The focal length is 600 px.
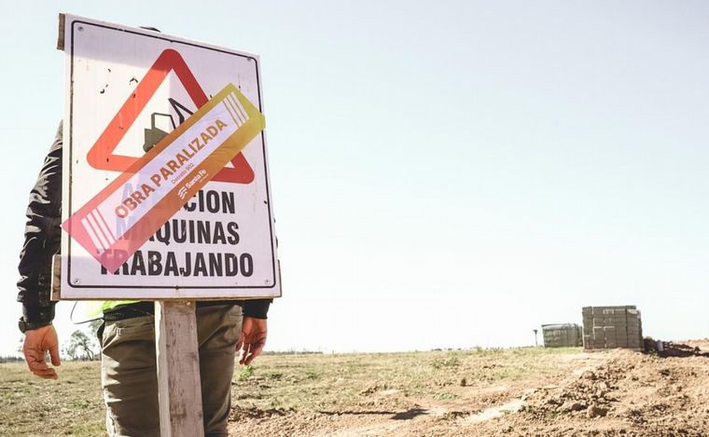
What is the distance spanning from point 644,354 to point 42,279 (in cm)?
1694

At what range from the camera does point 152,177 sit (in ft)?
6.17

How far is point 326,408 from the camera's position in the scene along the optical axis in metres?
8.59

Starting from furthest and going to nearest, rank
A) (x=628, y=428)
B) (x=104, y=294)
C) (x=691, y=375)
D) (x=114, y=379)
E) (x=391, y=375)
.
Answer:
1. (x=391, y=375)
2. (x=691, y=375)
3. (x=628, y=428)
4. (x=114, y=379)
5. (x=104, y=294)

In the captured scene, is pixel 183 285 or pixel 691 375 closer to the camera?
pixel 183 285

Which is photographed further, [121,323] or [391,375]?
[391,375]

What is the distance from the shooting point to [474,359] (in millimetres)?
17484

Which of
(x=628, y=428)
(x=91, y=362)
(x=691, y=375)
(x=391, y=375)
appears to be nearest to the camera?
(x=628, y=428)

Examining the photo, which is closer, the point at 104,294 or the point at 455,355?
the point at 104,294

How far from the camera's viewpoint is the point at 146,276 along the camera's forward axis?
1.76 m

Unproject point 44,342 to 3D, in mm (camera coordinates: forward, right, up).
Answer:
(2031, -1058, -423)

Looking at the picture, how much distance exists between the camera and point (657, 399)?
7023mm

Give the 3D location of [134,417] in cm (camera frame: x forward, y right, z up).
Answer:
(210, -77, -70)

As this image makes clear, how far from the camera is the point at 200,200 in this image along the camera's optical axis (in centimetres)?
193

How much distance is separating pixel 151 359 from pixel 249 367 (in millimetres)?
14143

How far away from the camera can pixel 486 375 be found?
11.7 m

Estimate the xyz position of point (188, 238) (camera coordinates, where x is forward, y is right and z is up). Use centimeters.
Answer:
(187, -52, -6)

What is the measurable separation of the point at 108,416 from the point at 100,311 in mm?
393

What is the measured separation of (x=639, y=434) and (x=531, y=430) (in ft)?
2.90

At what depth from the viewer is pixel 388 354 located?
28.3 m

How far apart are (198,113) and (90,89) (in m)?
0.34

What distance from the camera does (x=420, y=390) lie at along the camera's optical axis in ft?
32.7

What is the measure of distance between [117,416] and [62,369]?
22218 mm
